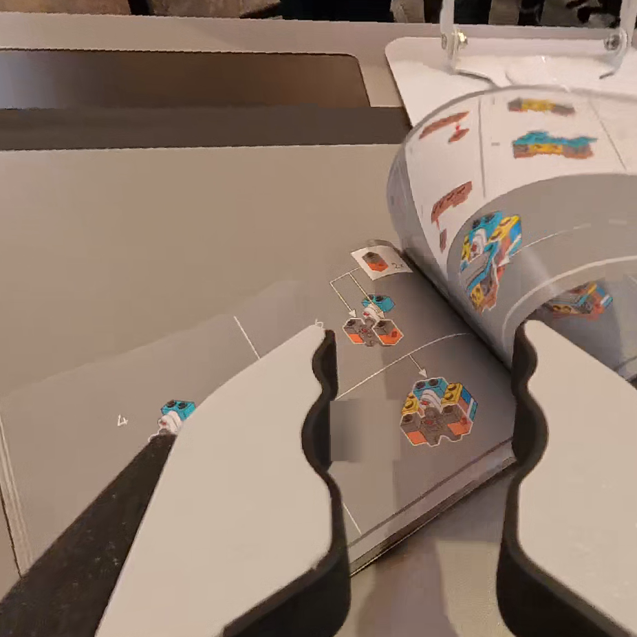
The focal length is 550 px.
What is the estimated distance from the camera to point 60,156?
361mm

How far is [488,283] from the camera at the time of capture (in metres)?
0.163

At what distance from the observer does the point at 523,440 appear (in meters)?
0.097

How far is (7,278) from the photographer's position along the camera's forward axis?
0.957 ft

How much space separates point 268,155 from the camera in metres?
0.360

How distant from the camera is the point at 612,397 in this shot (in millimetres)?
90

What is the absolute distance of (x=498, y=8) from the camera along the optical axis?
2146 mm
